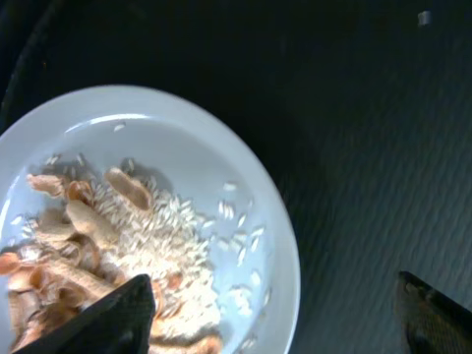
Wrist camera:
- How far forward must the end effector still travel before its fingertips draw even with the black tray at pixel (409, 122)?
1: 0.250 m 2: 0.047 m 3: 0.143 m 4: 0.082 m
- 4: 0.082 m
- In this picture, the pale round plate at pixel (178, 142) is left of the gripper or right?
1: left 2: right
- 1: left
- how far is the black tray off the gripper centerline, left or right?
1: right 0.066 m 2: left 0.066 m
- 1: right 0.066 m
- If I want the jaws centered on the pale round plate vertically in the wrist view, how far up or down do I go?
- Up 0.017 m
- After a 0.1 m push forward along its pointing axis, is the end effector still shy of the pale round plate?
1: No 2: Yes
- 1: No
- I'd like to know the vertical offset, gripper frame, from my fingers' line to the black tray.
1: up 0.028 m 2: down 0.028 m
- 1: up 0.028 m
